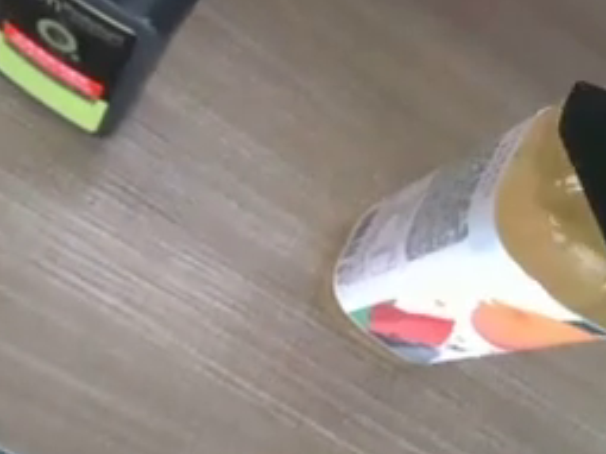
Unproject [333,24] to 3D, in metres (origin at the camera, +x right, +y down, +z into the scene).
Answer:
(0.014, -0.097, 0.371)

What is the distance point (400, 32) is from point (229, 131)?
108 mm

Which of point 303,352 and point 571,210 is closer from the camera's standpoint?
point 571,210

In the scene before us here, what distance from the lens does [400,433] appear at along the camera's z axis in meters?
0.335

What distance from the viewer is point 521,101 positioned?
40.5cm

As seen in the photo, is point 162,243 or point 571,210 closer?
point 571,210

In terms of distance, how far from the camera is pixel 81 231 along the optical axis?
11.87 inches

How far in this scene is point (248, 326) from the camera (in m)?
0.320

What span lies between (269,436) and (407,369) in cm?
6.7

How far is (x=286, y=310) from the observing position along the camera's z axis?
1.076 feet

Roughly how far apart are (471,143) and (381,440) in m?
0.146

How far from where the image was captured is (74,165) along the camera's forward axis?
1.006 ft

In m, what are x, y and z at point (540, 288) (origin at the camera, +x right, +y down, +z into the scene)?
(0.061, 0.015, 0.215)

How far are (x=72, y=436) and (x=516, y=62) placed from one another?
0.279 metres

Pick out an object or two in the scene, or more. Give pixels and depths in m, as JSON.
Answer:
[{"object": "yellow bottle", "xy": [481, 265], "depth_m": 0.229}]

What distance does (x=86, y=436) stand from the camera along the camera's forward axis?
28.6 centimetres

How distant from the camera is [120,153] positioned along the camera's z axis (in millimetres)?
315
